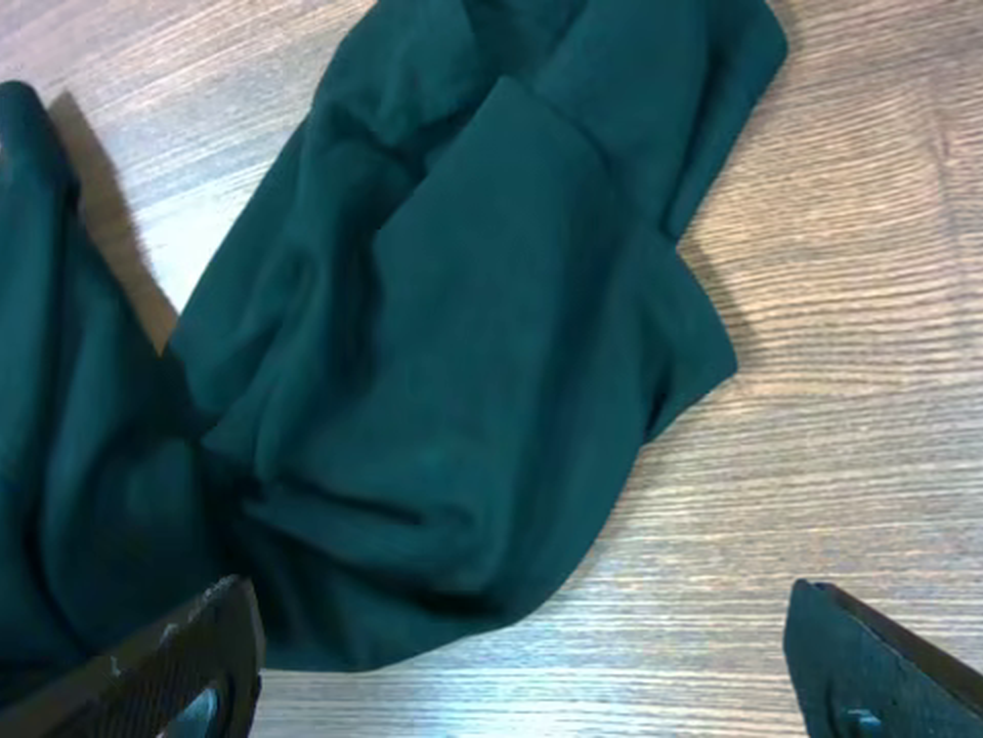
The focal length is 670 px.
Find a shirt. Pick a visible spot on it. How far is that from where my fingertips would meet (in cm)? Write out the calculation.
Where the fingertips would meet: pixel (537, 611), depth ≈ 9.5 cm
Shirt: pixel (402, 347), depth ≈ 26.8 cm
Ahead = object depth - fingertip depth = 26.8 - 9.5 = 17.3 cm
Right of the fingertips ≈ -5.5 cm
Down from the fingertips ≈ -4.3 cm
Distance = √(ahead² + right² + down²) = √(17.3² + (-5.5)² + (-4.3)²) = 18.7 cm
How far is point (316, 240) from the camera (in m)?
0.275
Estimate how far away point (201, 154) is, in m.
0.328
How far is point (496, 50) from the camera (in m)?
0.267
